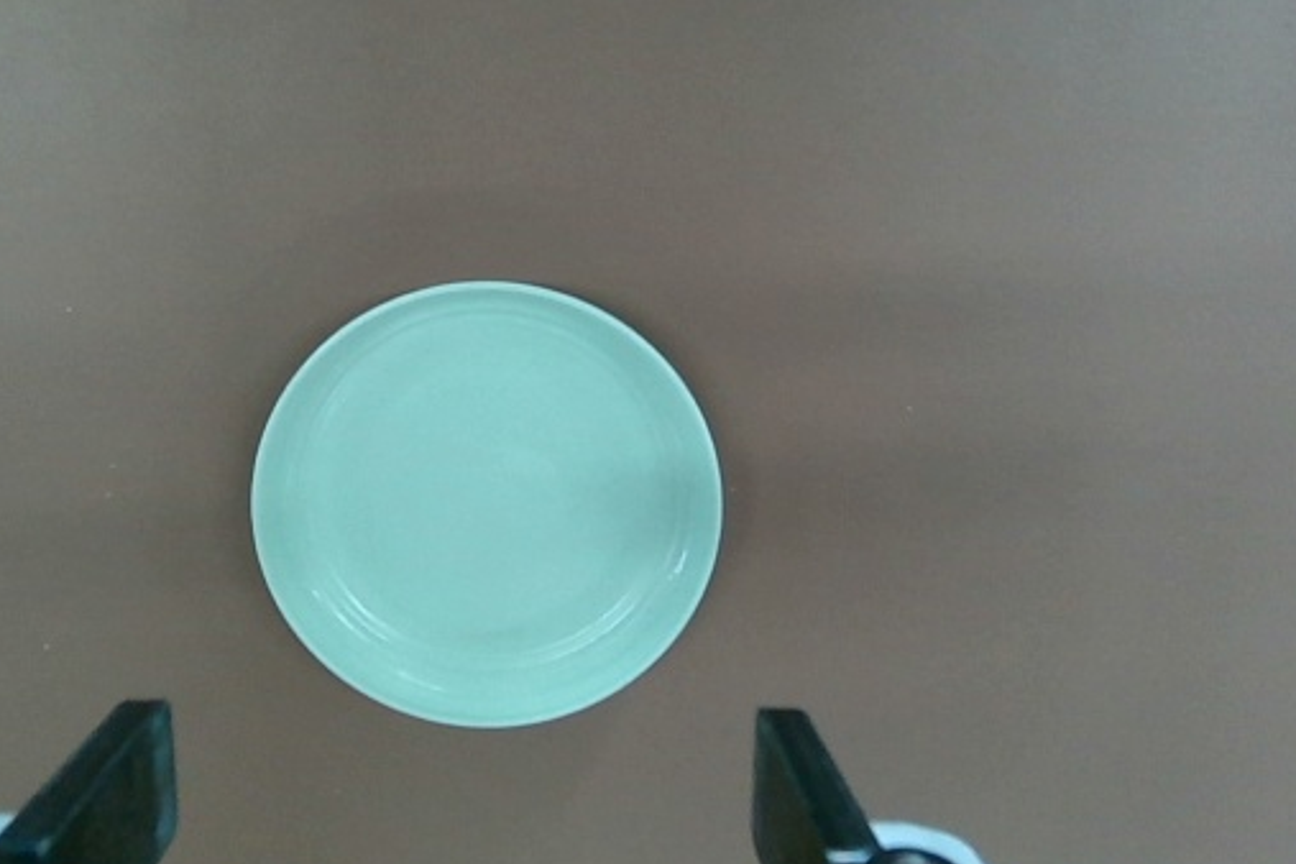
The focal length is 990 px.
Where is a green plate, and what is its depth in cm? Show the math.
Pixel: (489, 469)
Edge pixels: (279, 400), (693, 607)
Size in the image = sqrt((693 - 279)**2 + (607 - 400)**2) = 463 px
Real size ~ 19.9 cm
Depth = focal length * real size / size in the image = 990 * 19.9 / 463 = 42.6 cm
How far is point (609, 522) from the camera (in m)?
0.443
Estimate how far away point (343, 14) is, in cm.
40.1
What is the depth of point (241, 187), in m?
0.416
